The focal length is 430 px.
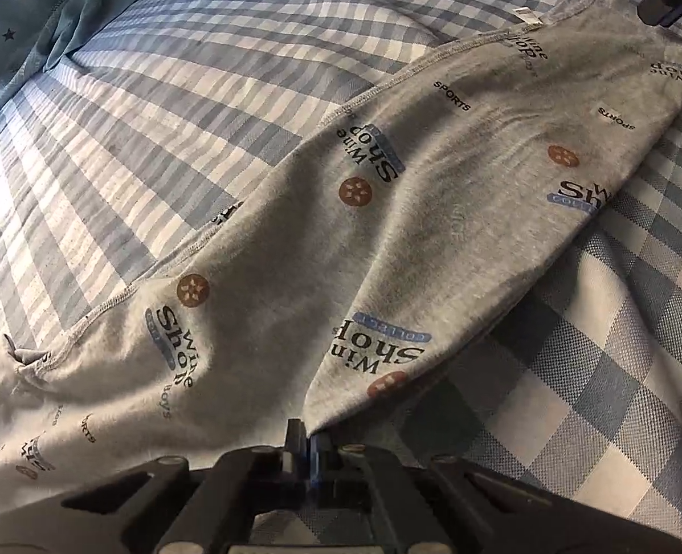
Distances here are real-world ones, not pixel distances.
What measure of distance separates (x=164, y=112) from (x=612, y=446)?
0.409 m

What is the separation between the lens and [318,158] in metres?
0.208

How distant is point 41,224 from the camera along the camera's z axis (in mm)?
349

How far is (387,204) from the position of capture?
19.9 cm

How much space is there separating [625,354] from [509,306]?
55 mm

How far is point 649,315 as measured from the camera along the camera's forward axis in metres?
0.152

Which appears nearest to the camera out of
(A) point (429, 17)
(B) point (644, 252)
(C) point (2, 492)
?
(B) point (644, 252)

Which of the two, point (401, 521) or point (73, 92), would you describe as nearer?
point (401, 521)

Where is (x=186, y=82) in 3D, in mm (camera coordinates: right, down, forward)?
(-145, -194, 363)

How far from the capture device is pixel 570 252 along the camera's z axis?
0.557ft

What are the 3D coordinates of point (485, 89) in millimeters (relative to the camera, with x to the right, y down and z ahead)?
(84, -110, 218)

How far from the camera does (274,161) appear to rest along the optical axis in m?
0.270

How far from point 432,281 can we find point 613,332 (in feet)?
0.266

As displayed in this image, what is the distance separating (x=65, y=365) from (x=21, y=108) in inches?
27.48

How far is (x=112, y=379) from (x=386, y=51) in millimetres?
288

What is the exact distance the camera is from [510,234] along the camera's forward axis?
17.2cm

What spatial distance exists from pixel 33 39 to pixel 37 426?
3.456 ft

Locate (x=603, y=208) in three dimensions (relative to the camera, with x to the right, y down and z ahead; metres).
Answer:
(0.131, -0.037, 0.181)

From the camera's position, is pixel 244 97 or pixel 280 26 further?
pixel 280 26

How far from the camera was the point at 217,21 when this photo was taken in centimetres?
40.8

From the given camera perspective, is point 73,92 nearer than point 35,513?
No

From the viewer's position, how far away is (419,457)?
6.15 inches

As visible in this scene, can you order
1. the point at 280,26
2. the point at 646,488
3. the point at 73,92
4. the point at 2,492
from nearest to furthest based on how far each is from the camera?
1. the point at 646,488
2. the point at 2,492
3. the point at 280,26
4. the point at 73,92
